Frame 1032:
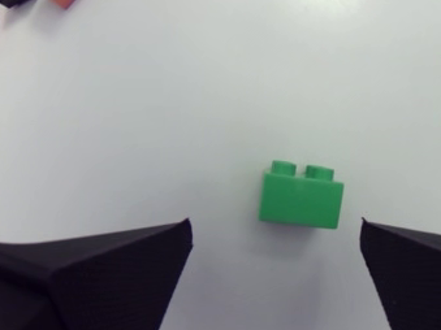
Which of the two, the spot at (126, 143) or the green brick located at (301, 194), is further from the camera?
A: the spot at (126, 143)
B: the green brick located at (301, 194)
A
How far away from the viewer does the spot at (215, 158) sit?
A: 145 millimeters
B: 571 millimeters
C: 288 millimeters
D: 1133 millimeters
A
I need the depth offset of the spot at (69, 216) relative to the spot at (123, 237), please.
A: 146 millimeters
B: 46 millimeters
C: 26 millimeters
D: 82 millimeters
D
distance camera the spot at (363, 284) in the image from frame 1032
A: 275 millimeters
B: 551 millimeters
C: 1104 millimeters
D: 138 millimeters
D
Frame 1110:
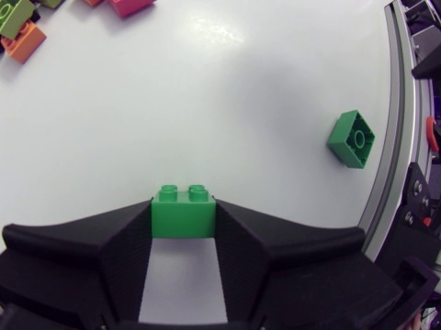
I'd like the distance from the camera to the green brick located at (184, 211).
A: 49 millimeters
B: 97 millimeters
B
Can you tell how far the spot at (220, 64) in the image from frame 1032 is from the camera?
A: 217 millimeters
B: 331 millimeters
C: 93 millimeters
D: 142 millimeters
D
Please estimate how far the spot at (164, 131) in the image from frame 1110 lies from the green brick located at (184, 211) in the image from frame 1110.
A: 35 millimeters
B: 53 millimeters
B
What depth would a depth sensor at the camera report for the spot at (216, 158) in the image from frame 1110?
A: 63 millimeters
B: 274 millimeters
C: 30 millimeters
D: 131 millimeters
D
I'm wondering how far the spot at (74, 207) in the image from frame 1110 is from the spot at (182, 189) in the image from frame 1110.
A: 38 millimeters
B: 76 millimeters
B
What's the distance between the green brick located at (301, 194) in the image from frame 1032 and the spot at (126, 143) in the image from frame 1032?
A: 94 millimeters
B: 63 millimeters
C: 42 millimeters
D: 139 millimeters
A
